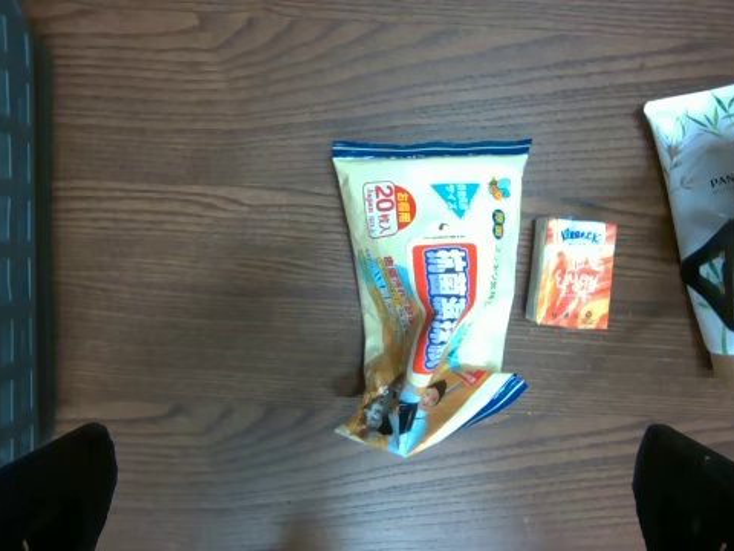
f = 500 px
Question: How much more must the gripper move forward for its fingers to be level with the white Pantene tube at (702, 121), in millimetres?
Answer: 284 millimetres

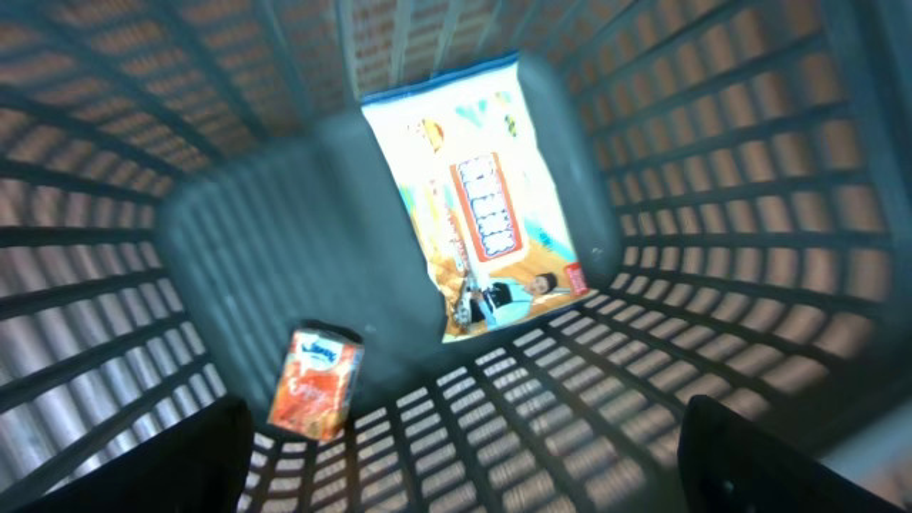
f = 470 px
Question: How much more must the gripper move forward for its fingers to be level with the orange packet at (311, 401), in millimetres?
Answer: 194 millimetres

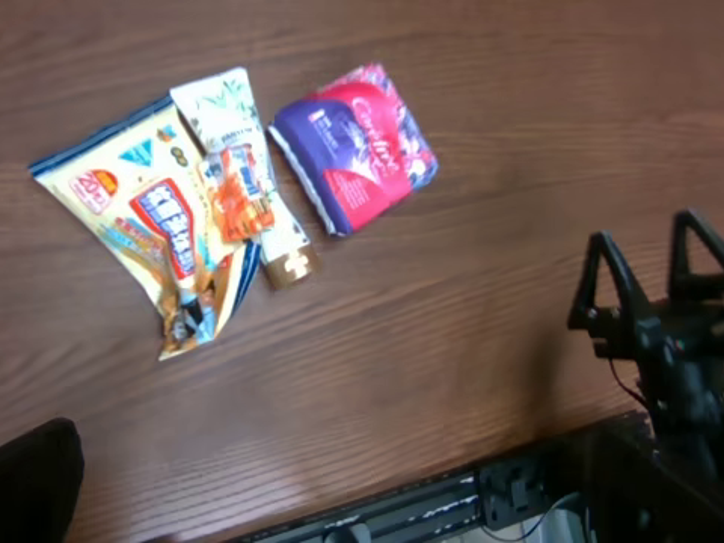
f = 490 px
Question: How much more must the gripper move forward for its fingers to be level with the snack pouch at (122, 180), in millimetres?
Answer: 332 millimetres

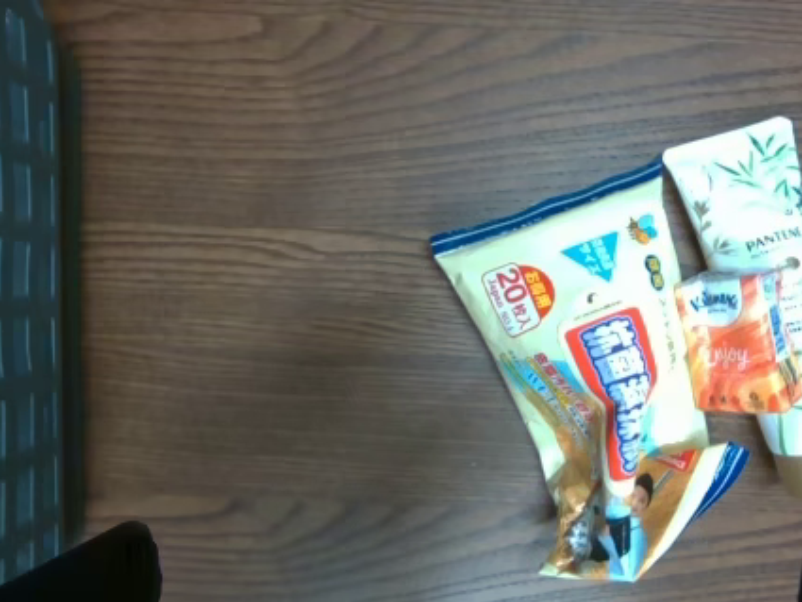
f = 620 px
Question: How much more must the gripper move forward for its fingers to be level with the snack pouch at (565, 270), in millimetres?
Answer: 237 millimetres

